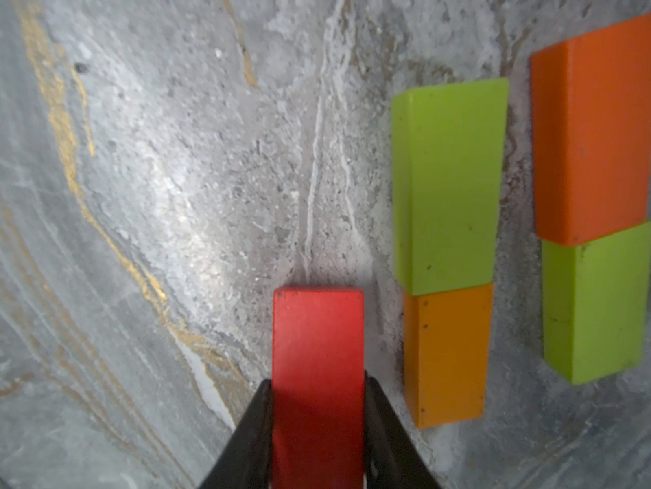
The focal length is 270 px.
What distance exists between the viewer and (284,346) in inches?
3.14

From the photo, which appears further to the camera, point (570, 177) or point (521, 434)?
point (521, 434)

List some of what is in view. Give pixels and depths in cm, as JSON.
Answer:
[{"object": "light orange rectangular block", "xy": [446, 355], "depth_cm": 10.4}, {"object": "red rectangular block", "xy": [318, 339], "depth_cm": 8.0}, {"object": "lime green rectangular block", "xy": [446, 186], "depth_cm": 8.5}, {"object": "dark orange rectangular block", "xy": [595, 127], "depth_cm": 8.6}]

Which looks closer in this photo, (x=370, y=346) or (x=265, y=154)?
(x=265, y=154)

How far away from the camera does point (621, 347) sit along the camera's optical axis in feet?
0.375

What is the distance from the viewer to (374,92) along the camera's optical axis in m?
0.087

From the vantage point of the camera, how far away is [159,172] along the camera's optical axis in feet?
0.279

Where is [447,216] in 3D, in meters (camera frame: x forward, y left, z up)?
(0.087, -0.039, 0.008)

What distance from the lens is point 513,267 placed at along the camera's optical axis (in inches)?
4.49

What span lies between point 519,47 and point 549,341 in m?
0.110

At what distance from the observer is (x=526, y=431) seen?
0.145m

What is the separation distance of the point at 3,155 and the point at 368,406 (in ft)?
0.425

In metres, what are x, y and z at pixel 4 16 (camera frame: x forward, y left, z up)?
(0.069, 0.085, 0.056)

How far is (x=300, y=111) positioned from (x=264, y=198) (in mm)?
29

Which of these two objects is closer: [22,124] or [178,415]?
[22,124]

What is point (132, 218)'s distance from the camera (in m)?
0.088

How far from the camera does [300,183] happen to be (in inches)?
3.63

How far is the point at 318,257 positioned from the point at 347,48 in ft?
0.208
